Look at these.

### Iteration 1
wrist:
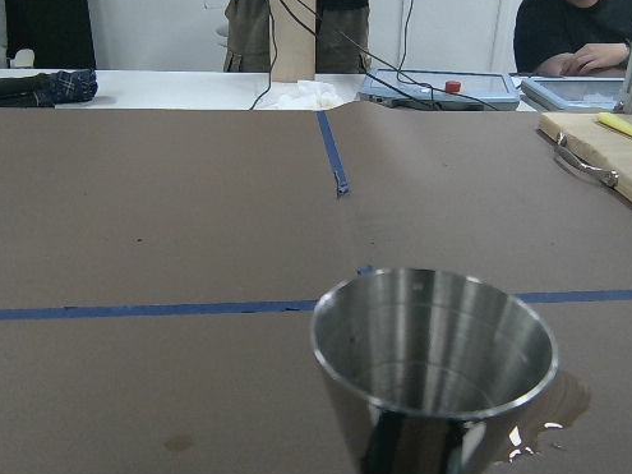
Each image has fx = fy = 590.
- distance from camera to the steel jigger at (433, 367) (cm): 14.1
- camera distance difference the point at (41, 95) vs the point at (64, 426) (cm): 72.4

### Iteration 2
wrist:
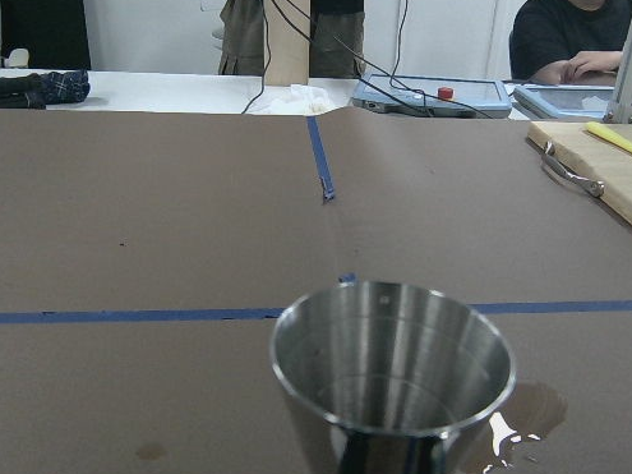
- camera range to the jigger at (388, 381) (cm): 14.9
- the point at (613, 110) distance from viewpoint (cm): 68.6
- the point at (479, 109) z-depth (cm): 105.5

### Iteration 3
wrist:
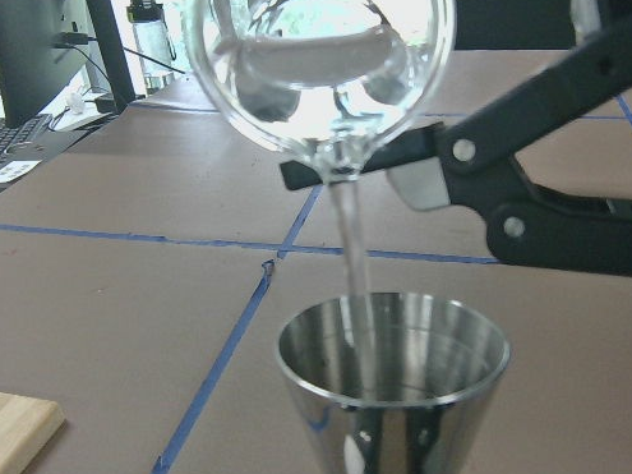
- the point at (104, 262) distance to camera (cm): 60.2
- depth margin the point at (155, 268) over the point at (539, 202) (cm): 42.3
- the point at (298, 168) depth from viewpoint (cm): 20.1
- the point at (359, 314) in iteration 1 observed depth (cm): 13.8
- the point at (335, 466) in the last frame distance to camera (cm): 18.8
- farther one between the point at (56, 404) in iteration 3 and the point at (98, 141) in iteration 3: point at (98, 141) in iteration 3
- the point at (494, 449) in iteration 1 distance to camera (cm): 11.2
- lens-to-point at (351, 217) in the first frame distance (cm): 43.7
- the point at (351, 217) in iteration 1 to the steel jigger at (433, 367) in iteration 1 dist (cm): 29.9
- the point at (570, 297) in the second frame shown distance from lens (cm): 35.7
